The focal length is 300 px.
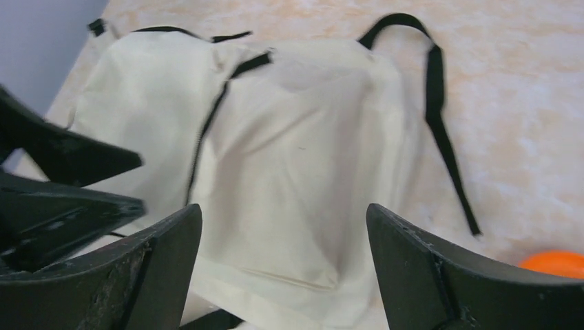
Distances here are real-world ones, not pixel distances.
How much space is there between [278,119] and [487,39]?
0.324 metres

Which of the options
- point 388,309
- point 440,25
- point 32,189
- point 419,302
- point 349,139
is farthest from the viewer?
point 440,25

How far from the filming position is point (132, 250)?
0.085 meters

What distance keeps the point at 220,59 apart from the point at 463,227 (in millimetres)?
314

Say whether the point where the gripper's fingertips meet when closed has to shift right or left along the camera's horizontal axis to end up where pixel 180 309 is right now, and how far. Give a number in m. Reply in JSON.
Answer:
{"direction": "left", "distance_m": 0.041}

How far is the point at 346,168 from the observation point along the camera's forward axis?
259 mm

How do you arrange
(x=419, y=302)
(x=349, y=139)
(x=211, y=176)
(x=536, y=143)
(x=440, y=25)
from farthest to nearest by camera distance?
(x=440, y=25) > (x=536, y=143) > (x=349, y=139) > (x=211, y=176) > (x=419, y=302)

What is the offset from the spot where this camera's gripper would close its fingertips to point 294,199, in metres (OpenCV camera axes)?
(0.006, 0.006, 0.089)

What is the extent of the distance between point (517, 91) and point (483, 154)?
9.0 centimetres

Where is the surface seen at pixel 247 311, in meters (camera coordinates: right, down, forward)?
(-0.047, 0.154, 0.314)

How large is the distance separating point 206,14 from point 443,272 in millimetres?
601

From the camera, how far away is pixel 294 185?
239mm

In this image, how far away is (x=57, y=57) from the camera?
2.092 feet

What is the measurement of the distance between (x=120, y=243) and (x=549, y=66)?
1.524 feet

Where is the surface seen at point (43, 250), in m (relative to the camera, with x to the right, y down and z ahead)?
(-0.157, 0.053, 0.186)

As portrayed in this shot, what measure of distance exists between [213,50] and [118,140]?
6.26 inches

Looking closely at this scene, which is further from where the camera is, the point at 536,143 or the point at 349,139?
the point at 536,143

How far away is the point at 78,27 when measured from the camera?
26.01 inches

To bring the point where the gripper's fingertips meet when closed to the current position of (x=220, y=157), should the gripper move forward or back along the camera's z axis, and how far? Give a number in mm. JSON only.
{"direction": "forward", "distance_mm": 90}

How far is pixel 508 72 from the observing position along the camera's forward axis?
36.1cm

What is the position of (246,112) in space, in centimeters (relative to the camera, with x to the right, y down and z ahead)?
(-3.9, -4.6, 25.3)

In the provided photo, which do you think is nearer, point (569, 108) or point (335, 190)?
point (335, 190)

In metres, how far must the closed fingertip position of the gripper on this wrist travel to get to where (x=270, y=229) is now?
0.098

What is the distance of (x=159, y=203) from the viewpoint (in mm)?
319

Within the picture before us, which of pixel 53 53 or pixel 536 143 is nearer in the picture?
pixel 536 143

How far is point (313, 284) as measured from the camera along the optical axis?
0.882 ft

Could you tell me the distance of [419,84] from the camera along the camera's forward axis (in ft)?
1.278
